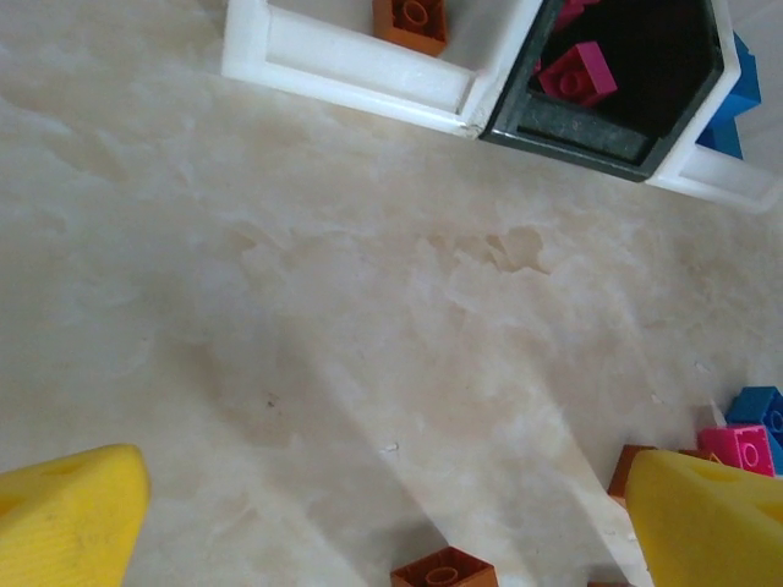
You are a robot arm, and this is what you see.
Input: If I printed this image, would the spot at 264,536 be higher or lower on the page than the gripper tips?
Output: lower
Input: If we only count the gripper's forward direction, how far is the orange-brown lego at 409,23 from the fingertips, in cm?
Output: 20.1 cm
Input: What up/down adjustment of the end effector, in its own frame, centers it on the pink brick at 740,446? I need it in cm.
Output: down: 13.2 cm
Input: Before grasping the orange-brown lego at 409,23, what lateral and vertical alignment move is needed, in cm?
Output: right: 1.0 cm, then up: 9.0 cm
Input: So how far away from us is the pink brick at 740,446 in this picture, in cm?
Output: 28.3 cm
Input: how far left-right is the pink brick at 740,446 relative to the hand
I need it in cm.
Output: right: 21.0 cm
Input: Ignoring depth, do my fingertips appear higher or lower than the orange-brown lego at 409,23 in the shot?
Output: lower
